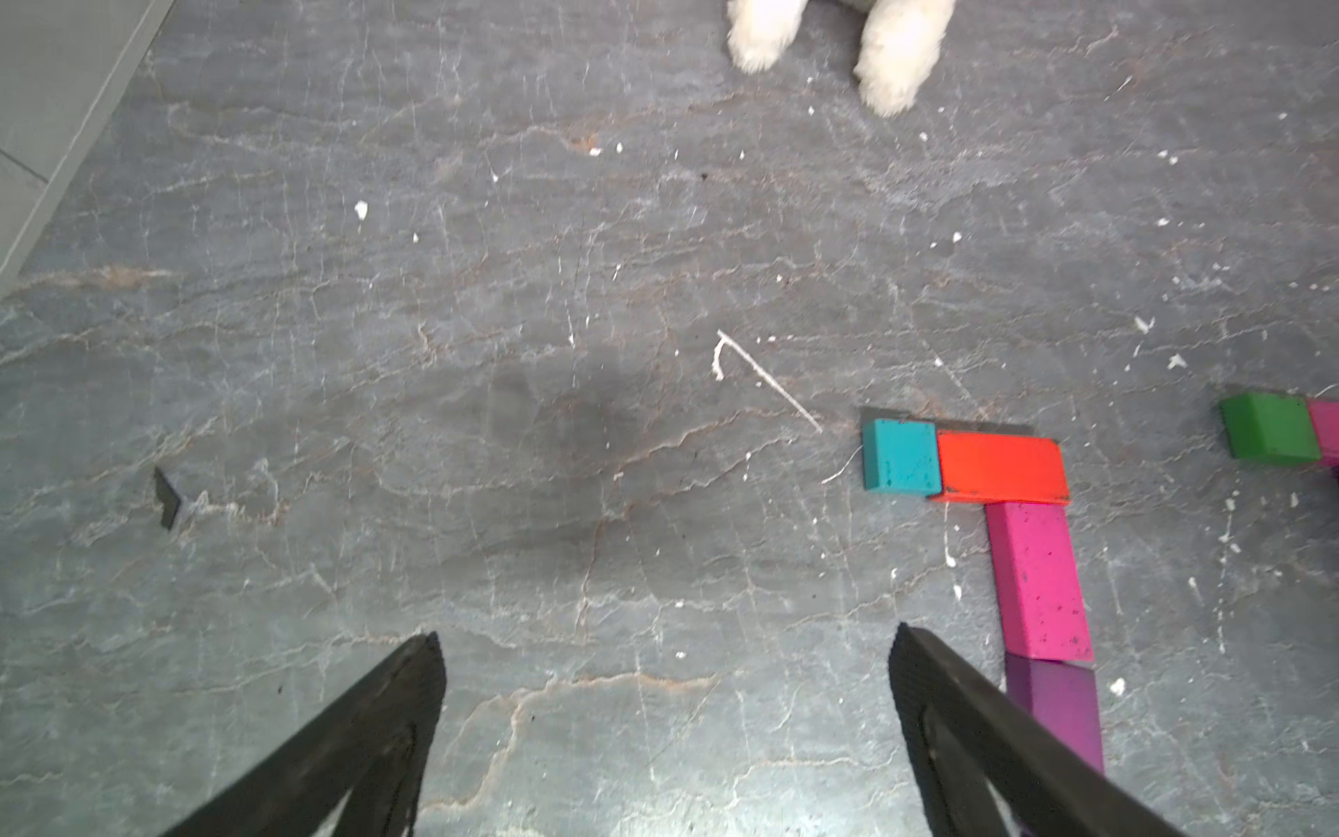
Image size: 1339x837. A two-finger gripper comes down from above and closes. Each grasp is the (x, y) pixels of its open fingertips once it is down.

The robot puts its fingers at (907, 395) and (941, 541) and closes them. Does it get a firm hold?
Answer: Yes

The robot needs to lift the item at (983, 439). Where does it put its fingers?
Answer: [[974, 573], [1083, 586]]

